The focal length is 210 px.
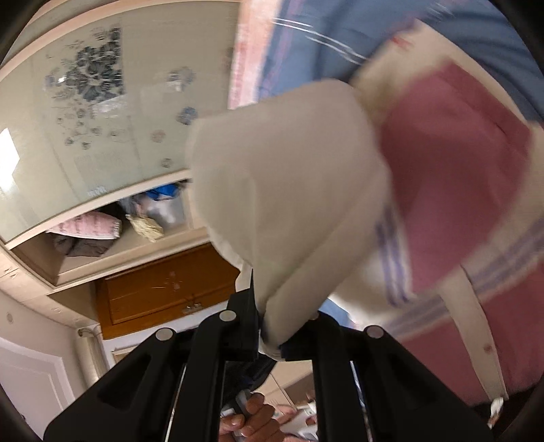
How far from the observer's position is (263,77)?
46.2 cm

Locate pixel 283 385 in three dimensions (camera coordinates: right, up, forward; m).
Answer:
(0.114, -1.275, 1.268)

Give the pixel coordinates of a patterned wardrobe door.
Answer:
[95, 112]

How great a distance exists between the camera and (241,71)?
22.32 inches

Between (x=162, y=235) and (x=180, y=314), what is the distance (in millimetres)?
958

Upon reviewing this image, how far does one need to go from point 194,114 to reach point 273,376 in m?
1.77

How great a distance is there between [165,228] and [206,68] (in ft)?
3.27

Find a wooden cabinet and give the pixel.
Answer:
(163,286)

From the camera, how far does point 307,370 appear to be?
1.36 metres

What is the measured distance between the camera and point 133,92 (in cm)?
50.3

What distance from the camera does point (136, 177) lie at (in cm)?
77.5

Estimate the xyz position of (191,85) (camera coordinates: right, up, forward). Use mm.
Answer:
(-281, 497, 606)

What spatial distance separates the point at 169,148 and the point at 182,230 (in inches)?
28.07

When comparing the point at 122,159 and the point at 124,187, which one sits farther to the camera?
the point at 124,187

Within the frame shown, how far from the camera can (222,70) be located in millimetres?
614

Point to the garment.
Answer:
(289, 177)

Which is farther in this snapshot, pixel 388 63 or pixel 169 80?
pixel 169 80

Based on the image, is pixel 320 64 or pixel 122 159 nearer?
pixel 320 64

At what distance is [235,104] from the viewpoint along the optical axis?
69.4cm

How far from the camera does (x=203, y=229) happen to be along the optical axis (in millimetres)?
1398
